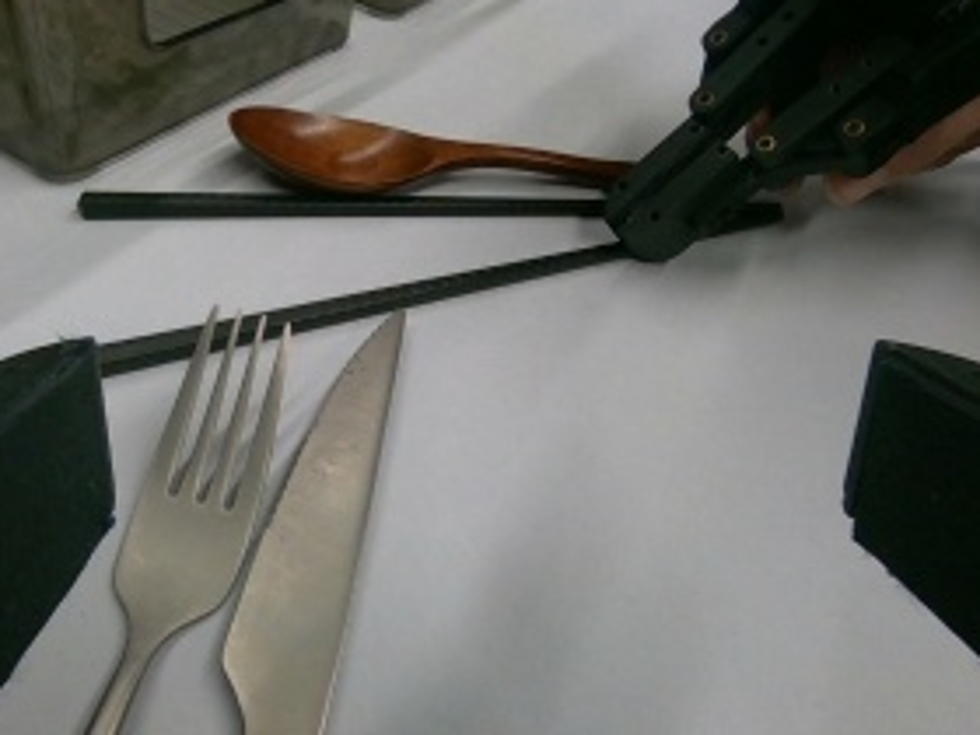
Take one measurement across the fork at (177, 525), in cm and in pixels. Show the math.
Actual span ≈ 2.4 cm
Endpoints: (133, 510), (245, 548)
Span in the image = sqrt((245 - 133)^2 + (548 - 510)^2) = 118 px
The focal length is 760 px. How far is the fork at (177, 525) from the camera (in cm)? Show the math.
Depth = focal length * actual span / span in the image = 760 * 2.4 / 118 = 15.5 cm
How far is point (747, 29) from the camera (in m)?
0.234
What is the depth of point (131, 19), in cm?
21.0
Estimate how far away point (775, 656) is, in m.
0.157
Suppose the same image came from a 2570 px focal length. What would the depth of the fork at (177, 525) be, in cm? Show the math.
Depth = focal length * actual span / span in the image = 2570 * 2.4 / 118 = 52.3 cm
